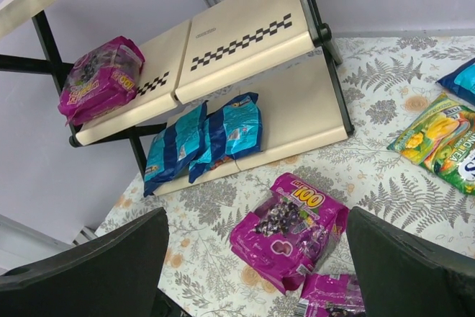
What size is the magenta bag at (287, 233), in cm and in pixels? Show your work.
Actual span ~ 15.6 cm
Endpoints: (256, 270), (322, 193)
Apparent span = sqrt((322 - 256)**2 + (270 - 193)**2) = 101 px
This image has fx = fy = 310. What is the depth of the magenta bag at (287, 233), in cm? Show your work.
Depth = focal length * actual span / apparent span = 310 * 15.6 / 101 = 47.9 cm
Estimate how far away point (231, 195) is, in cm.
64.8
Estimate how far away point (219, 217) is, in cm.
63.1
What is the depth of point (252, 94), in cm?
68.4
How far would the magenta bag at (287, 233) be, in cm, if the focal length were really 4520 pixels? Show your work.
Depth = focal length * actual span / apparent span = 4520 * 15.6 / 101 = 698.1 cm
